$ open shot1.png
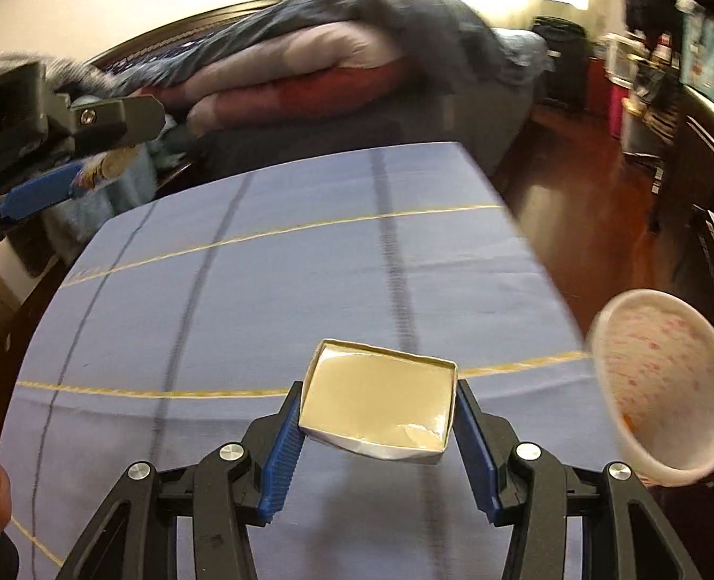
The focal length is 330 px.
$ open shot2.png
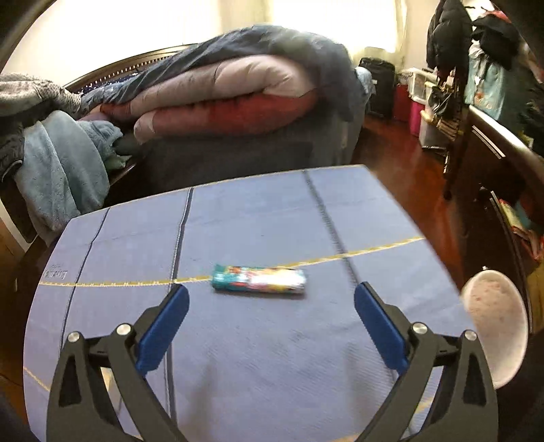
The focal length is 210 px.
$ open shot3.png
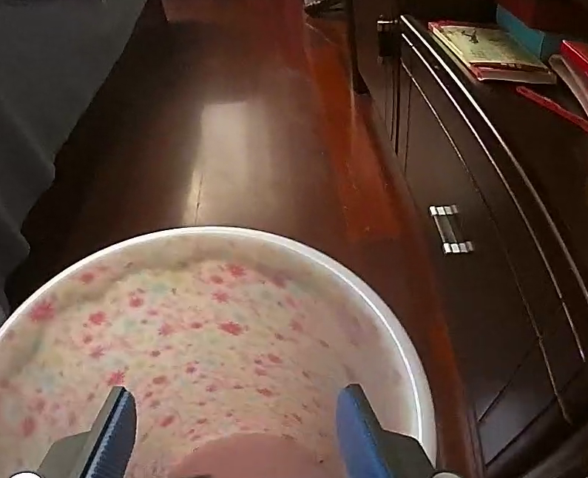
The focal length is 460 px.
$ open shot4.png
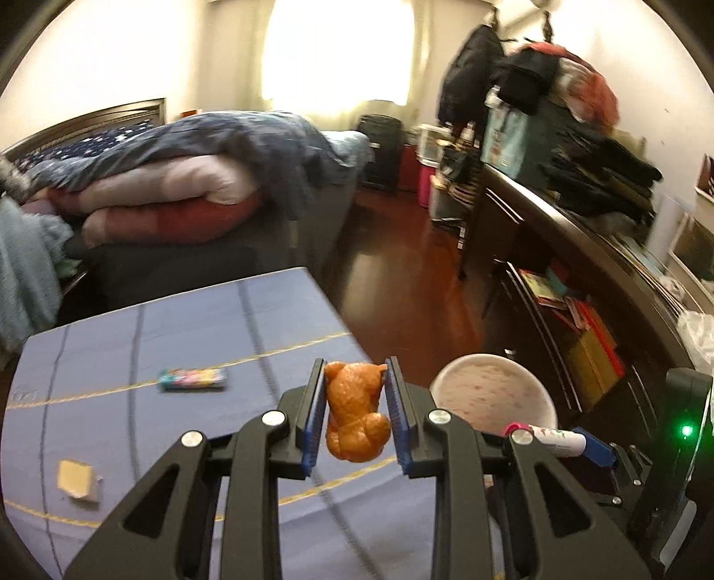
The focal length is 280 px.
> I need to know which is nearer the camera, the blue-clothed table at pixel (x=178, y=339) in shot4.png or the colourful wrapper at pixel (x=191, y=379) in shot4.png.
colourful wrapper
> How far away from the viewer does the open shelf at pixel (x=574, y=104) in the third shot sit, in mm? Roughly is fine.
452
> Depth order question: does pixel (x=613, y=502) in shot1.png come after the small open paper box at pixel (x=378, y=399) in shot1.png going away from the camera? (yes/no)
No.
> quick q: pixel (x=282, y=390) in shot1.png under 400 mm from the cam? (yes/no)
Yes.
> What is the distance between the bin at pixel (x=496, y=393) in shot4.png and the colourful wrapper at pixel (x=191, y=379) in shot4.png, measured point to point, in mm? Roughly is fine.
502
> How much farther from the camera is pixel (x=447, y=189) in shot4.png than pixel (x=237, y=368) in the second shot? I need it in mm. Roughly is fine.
1661
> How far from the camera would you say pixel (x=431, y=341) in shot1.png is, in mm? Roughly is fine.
191
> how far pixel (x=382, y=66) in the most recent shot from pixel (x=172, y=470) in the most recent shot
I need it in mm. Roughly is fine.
3184
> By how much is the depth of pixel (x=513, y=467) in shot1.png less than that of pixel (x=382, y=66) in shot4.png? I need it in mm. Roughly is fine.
2022
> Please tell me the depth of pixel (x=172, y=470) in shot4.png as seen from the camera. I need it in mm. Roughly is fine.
49
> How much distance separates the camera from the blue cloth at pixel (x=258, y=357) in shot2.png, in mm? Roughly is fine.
133
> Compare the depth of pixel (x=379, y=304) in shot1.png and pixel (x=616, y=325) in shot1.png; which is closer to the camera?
pixel (x=379, y=304) in shot1.png
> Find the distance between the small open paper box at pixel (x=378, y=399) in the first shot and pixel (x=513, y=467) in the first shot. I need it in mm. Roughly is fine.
50
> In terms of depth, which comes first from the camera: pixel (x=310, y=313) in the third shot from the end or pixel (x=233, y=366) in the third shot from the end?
pixel (x=233, y=366) in the third shot from the end
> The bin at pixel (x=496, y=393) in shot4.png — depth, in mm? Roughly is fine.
458
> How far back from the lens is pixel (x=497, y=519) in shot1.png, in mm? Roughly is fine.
55
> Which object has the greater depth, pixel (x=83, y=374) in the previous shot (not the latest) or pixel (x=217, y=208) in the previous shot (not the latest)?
pixel (x=217, y=208) in the previous shot (not the latest)
